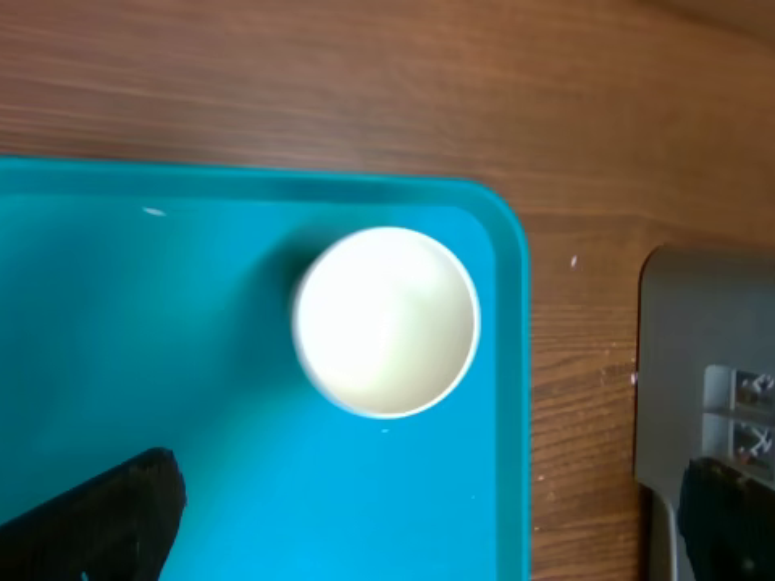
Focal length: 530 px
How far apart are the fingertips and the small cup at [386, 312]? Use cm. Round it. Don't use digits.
Twelve centimetres.
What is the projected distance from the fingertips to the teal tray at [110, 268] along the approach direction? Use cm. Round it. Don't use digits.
Fifteen centimetres.
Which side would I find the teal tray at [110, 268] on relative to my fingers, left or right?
Left.
